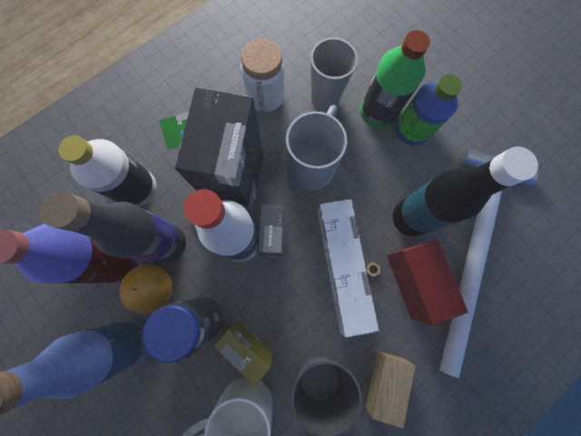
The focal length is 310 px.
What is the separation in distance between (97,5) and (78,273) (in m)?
1.573

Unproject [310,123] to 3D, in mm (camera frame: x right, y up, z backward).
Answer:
(27, 132, -438)

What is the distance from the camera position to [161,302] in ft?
1.370

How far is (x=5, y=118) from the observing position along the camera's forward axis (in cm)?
126.7

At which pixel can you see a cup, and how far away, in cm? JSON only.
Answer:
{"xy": [326, 398], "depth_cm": 43.2}

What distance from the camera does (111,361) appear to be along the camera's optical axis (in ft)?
1.087

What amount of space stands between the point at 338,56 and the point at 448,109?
6.90 inches

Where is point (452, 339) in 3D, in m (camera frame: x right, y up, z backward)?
(0.227, -0.170, -0.435)

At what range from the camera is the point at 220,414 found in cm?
41.9

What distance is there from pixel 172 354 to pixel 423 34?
459mm

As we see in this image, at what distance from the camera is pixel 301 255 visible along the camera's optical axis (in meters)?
0.475

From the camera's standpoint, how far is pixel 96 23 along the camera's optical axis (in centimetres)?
136.4

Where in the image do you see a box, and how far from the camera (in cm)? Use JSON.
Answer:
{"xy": [347, 269], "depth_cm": 43.0}

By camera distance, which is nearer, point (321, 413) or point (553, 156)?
point (321, 413)

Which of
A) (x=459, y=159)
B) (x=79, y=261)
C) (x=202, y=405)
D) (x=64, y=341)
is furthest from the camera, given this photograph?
(x=459, y=159)

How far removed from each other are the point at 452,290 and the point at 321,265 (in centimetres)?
17.8

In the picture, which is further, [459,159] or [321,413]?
[459,159]

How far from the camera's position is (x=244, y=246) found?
1.140ft

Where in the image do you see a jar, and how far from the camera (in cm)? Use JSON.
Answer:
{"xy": [263, 74], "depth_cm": 42.5}

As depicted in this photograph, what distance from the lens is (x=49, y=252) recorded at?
1.013 ft
